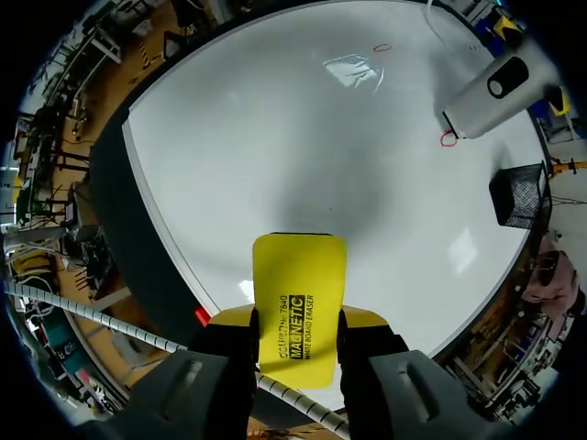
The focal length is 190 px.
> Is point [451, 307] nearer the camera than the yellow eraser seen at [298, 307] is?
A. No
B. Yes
A
